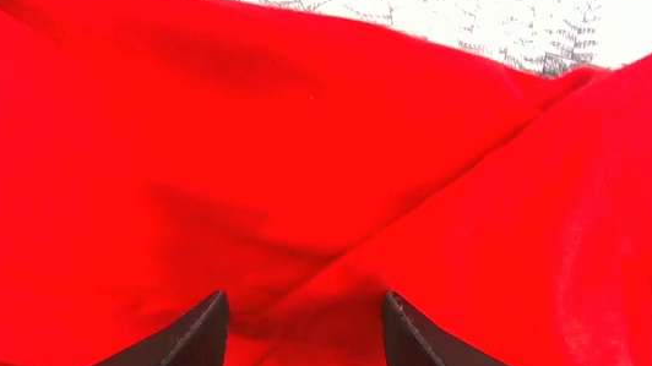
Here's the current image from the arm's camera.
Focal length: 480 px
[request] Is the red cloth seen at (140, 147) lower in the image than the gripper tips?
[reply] No.
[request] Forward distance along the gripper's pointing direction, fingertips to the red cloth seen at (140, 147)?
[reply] 0.032 m.
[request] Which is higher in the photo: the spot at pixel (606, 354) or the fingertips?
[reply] The fingertips.
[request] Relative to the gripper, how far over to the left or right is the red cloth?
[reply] Left 0.049 m.
